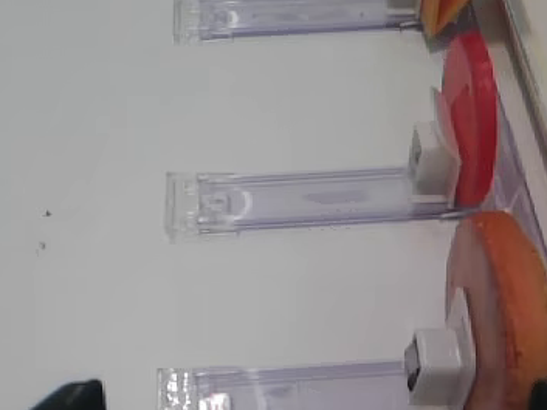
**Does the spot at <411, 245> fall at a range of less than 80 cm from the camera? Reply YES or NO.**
YES

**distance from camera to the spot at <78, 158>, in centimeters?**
~42.7 cm

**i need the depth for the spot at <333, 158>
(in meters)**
~0.412 m

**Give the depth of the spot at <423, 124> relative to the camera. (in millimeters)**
~367 mm

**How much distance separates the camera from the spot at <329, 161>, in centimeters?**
~41.0 cm

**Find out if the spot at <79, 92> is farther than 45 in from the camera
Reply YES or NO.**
NO

